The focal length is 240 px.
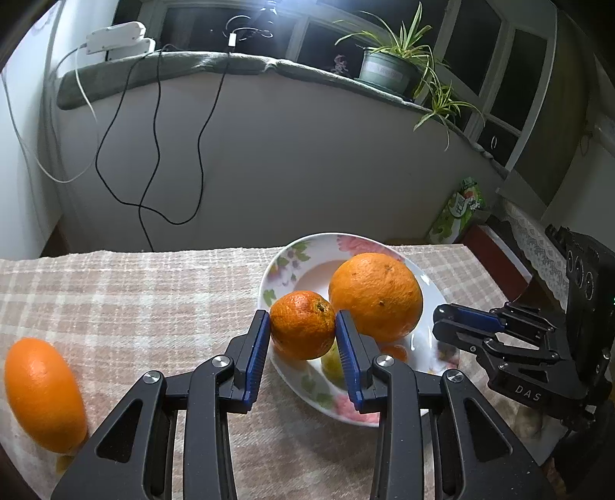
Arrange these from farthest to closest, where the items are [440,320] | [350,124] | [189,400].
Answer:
[350,124], [440,320], [189,400]

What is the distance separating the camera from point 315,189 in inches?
21.64

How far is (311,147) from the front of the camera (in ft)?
1.525

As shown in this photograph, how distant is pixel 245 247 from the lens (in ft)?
1.992

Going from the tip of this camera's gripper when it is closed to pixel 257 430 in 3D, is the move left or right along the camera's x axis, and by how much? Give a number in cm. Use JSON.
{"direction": "left", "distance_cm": 2.9}

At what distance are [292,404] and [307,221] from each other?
1.679ft

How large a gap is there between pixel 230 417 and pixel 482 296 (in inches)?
14.38

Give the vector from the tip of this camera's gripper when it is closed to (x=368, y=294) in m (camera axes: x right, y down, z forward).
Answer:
(0.044, -0.009, 0.020)

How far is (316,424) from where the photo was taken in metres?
0.130

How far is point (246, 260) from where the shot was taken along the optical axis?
224 millimetres

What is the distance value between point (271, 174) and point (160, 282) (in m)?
0.370

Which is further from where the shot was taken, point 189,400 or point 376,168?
point 376,168

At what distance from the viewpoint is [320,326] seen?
110mm

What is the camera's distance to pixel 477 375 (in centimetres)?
17.9

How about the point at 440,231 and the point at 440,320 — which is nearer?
the point at 440,320

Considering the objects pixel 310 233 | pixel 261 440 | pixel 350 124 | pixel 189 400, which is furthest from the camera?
pixel 310 233

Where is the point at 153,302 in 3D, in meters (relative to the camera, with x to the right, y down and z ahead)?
(-0.122, 0.038, 0.162)

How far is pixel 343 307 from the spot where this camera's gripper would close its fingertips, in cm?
3.8

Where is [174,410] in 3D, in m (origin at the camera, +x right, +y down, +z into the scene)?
(-0.046, 0.055, 0.062)

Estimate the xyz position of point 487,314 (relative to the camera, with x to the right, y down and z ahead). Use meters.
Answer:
(0.156, 0.050, 0.150)

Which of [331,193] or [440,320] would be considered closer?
[440,320]

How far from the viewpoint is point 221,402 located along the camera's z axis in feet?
0.212

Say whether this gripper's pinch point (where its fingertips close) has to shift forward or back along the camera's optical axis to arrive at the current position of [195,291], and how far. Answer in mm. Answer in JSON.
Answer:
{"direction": "forward", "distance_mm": 52}

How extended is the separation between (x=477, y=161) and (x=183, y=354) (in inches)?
38.40

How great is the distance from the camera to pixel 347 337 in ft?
0.311

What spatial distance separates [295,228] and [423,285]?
1.431ft

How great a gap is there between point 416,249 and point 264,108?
1.183 ft
